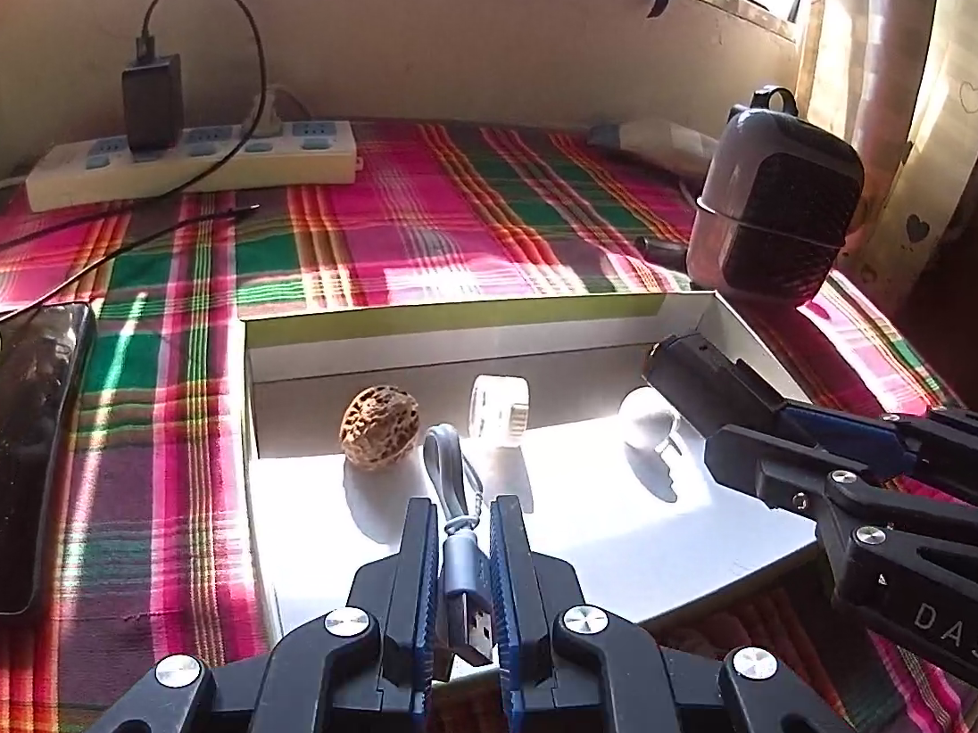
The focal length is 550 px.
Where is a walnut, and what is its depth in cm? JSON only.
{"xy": [379, 429], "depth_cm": 18.8}
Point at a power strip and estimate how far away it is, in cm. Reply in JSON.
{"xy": [310, 152], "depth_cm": 35.4}
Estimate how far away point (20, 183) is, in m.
0.331
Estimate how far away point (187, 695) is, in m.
0.058
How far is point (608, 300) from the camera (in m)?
0.256
